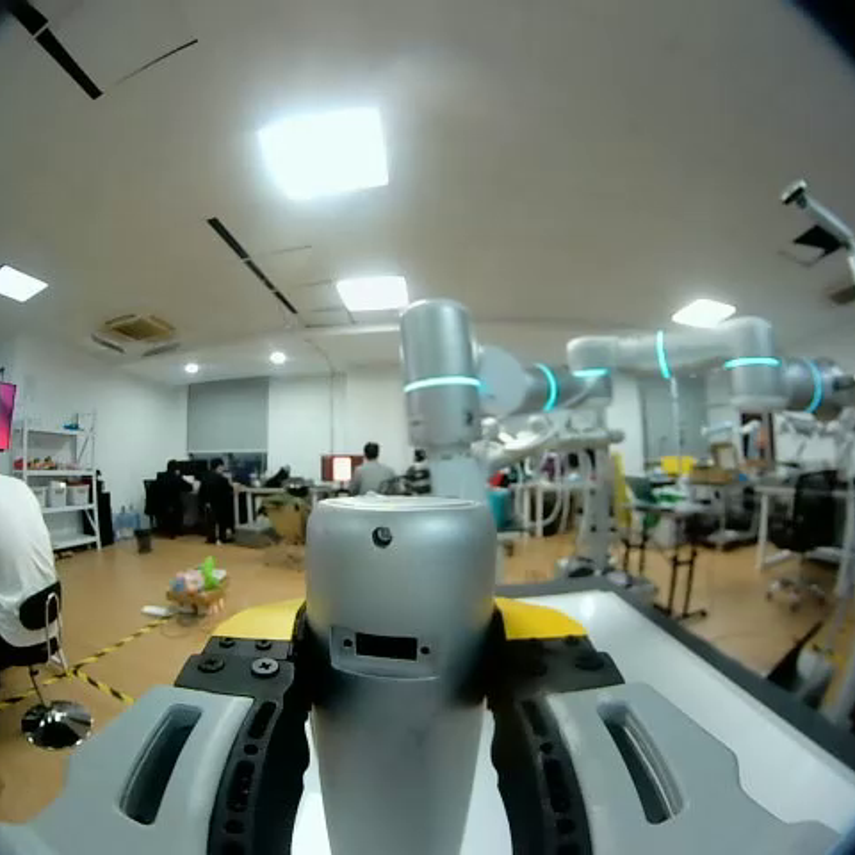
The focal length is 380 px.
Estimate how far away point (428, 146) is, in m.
1.513
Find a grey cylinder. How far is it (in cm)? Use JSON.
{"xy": [439, 351], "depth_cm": 45.5}
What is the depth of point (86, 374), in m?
3.544
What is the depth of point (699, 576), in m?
2.312
